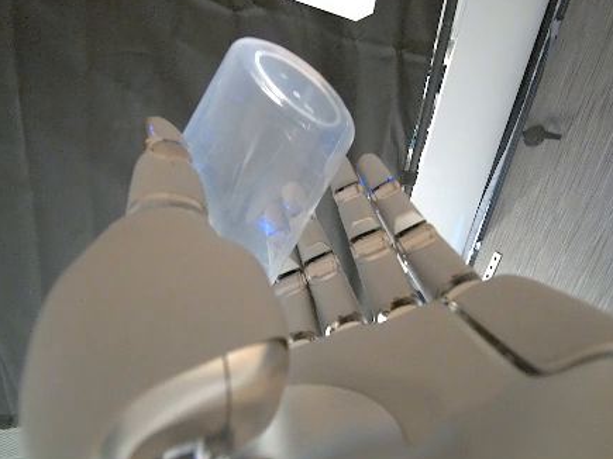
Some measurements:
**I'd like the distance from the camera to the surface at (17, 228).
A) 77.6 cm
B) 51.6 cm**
B

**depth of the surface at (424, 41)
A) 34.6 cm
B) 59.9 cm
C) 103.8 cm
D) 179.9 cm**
B

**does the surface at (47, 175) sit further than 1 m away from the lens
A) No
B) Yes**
A

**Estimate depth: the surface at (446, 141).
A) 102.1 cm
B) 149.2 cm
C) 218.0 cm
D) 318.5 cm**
B

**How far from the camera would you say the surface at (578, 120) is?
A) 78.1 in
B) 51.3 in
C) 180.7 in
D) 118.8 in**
B

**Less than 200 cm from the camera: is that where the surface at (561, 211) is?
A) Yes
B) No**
A

